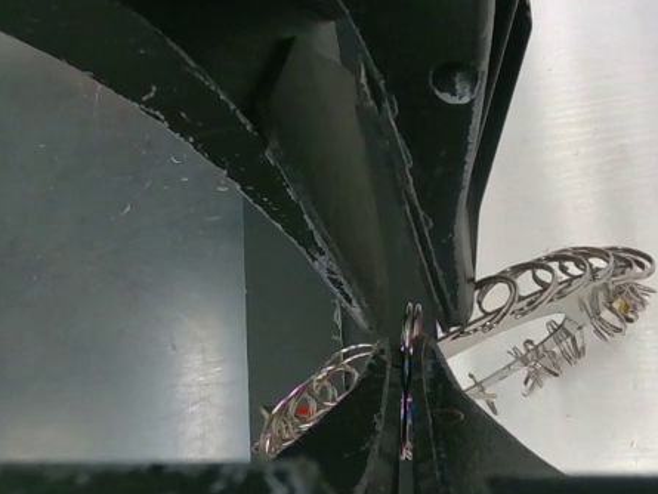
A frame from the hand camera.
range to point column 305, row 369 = 41.1 centimetres.
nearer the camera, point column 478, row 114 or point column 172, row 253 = Point column 478, row 114.
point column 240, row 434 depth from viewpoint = 42.1 centimetres.
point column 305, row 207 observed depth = 12.6 centimetres.
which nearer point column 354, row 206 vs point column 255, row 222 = Point column 354, row 206.
